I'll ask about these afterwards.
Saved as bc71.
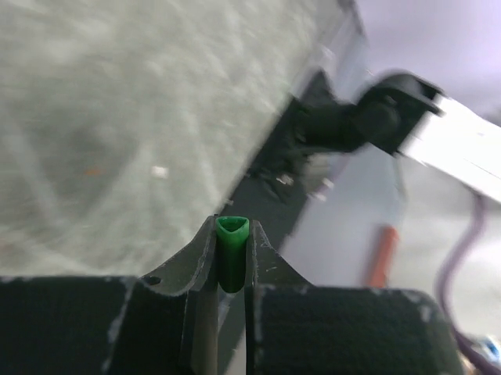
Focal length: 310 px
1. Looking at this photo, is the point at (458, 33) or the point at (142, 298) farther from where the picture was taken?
The point at (458, 33), it's more distant.
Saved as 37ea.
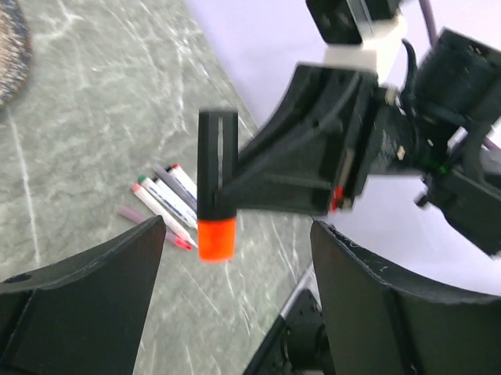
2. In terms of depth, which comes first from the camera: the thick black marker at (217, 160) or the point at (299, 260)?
The thick black marker at (217, 160), by the look of it.
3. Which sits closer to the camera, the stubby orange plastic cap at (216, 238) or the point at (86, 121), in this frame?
That would be the stubby orange plastic cap at (216, 238).
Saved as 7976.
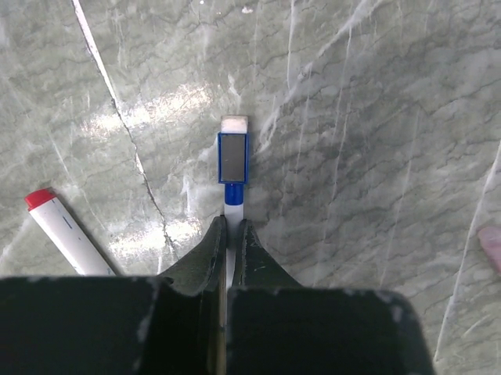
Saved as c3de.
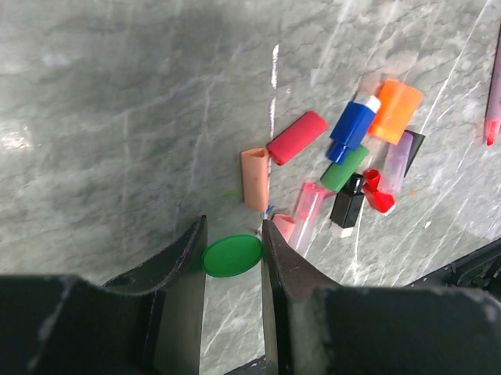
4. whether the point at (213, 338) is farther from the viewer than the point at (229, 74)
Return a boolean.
true
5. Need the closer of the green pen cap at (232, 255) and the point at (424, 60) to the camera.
The green pen cap at (232, 255), by the look of it.
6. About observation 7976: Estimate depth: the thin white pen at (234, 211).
Roughly 5.7 in.
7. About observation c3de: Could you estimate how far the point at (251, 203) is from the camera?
I'd estimate 6.1 in.
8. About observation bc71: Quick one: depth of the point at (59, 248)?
Roughly 7.5 in from the viewpoint.
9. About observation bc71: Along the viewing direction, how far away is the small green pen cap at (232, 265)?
Roughly 3.5 in from the viewpoint.
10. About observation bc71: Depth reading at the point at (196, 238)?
Roughly 4.4 in.
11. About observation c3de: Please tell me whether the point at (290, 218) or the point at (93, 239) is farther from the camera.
The point at (290, 218) sits farther back.
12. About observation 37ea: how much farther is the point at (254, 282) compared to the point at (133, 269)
Close to 13.8 in.
